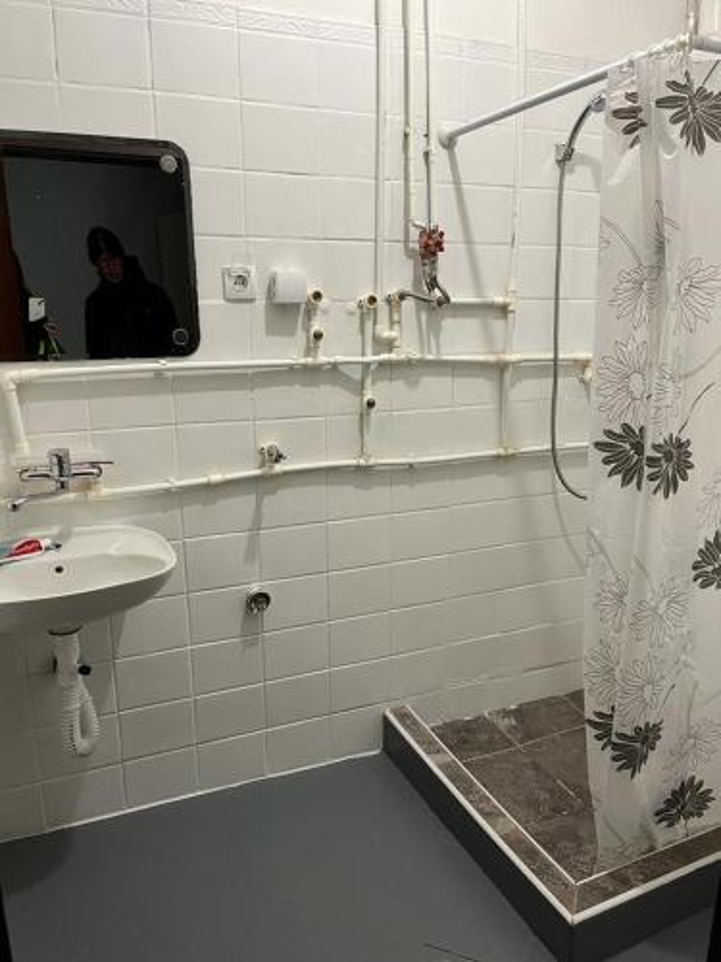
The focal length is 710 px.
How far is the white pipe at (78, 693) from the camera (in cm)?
175.6
